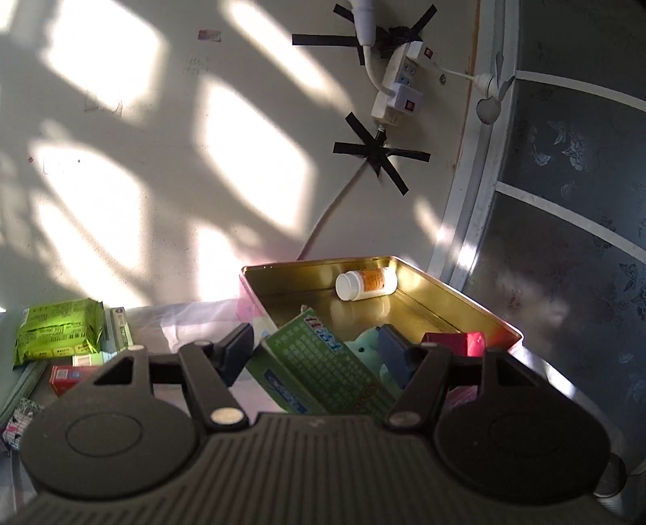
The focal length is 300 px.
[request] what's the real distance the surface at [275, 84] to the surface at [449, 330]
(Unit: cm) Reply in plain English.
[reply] Around 46.7 centimetres.
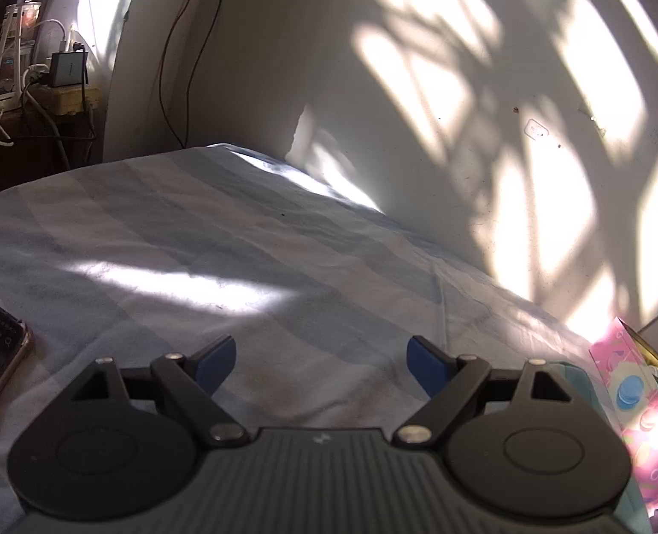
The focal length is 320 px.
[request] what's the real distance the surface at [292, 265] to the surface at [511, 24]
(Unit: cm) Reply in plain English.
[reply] Around 42.1 centimetres.
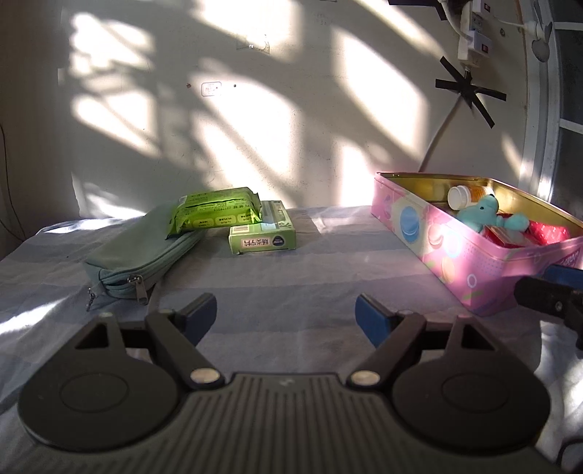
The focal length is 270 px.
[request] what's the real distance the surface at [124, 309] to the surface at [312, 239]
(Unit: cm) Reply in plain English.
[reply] Around 24.8 centimetres.
